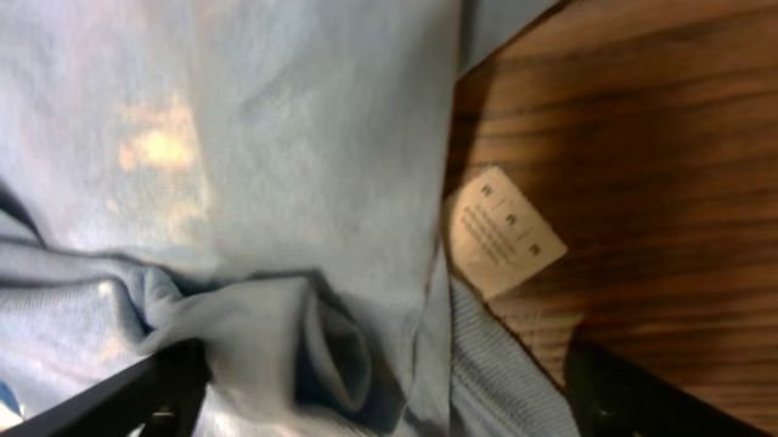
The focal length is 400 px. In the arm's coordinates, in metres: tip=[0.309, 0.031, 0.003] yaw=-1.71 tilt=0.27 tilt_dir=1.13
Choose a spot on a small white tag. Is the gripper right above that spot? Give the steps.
Small white tag: at (503, 243)
Going straight down, the gripper lands at: (389, 349)
Gap right in the image ~ 0.024 m
Gap up in the image ~ 0.028 m
Image right, in the arm's axes = (cos(yaw), sin(yaw)) = (cos(-1.71), sin(-1.71)) = (-0.139, -0.990)
Image up, in the arm's axes = (-sin(yaw), cos(yaw)) = (0.990, -0.139)
Move = gap right * image right + gap up * image up = 0.024 * (-0.139, -0.990) + 0.028 * (0.990, -0.139) = (0.024, -0.028) m
Goal = tip + move = (0.309, 0.031) + (0.024, -0.028) = (0.333, 0.003) m
Length of the move = sqrt(0.024**2 + (-0.028)**2) = 0.037 m
Lined up (within 0.02 m)? 0.037 >= 0.02, so no
